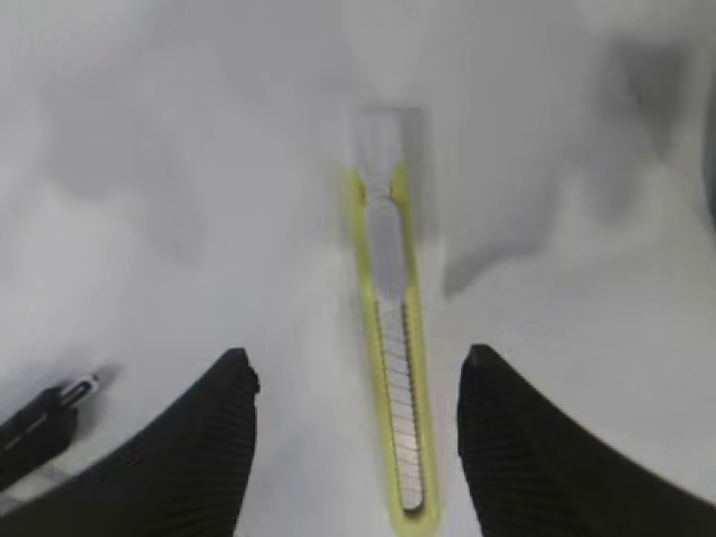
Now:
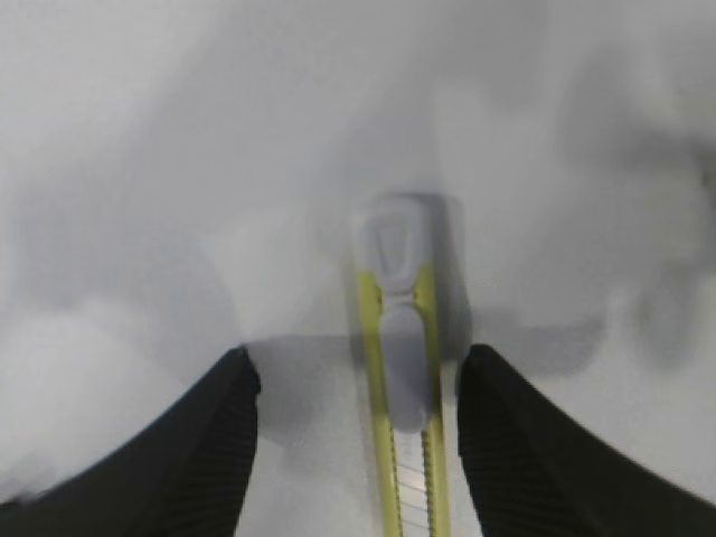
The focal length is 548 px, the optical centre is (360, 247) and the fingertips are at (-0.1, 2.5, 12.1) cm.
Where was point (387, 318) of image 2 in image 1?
[369, 209]
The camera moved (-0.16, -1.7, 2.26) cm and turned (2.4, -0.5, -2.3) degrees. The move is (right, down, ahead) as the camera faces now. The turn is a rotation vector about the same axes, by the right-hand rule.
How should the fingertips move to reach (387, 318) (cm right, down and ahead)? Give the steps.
Same point in image 1: (369, 209)
Lens distortion: small
Without the rotation = (369, 209) rotated by (-2.4, 0.5, 2.3) degrees = (375, 232)
Shift in y = 232 - 318 = -86 px
Pixels from centre = 232 - 247 = -15 px
Depth = (focal length * move down - pixels from centre * move ahead) / shift = (548 * (-1.7) - (-15) * 2.26) / (-86) = (-931.6 - (-33.9)) / (-86) = -897.7 / (-86) = 10.4 cm
Right of the camera = (x - centre x) * depth / focal length = (387 - 360) * 10.4 / 548 = 0.5 cm
Down from the camera = (y - centre y) * depth / focal length = (318 - 247) * 10.4 / 548 = 1.3 cm
From the fingertips = (right, down, depth) - fingertips = (0.5, 1.3, 10.4) - (-0.1, 2.5, 12.1) = (0.6, -1.2, -1.7) cm
If I closed now, would that point be between the fingertips? no
